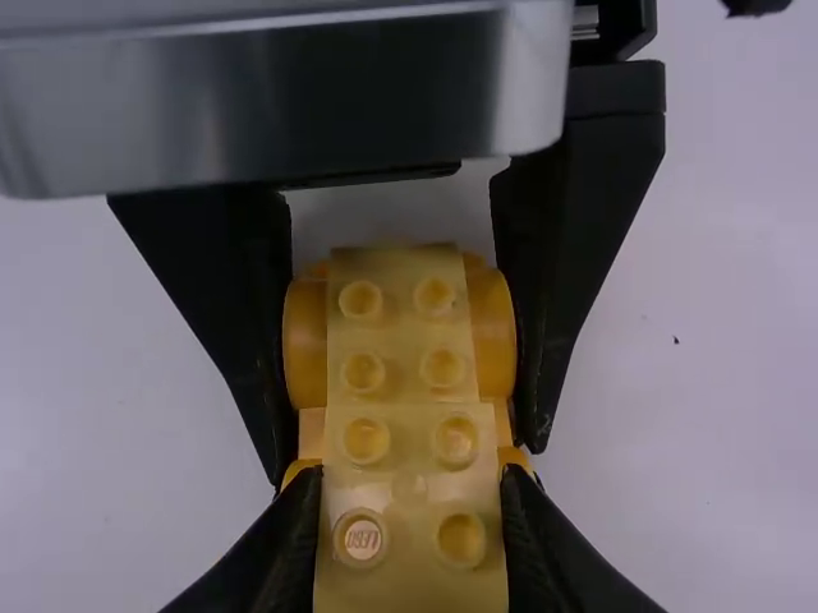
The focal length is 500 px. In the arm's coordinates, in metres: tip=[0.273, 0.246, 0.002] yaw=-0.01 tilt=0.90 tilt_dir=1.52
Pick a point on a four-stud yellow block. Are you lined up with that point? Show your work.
Four-stud yellow block: pixel (410, 501)
Going straight down, the gripper lands at: (414, 495)
Error right in the image ≈ -0.001 m
Error up in the image ≈ -0.002 m
Image right, in the arm's axes = (cos(yaw), sin(yaw)) = (cos(-0.01), sin(-0.01)) = (1.000, -0.010)
Image up, in the arm's axes = (-sin(yaw), cos(yaw)) = (0.010, 1.000)
Move = error right × image right + error up × image up = -0.001 × (1.000, -0.010) + (-0.002) × (0.010, 1.000) = (-0.001, -0.002) m
Target = tip + move = (0.273, 0.246) + (-0.001, -0.002) = (0.272, 0.244) m
Length of the move = √((-0.001)² + (-0.002)²) = 0.002 m
Lined up (within 0.02 m)? 0.002 < 0.02, so yes
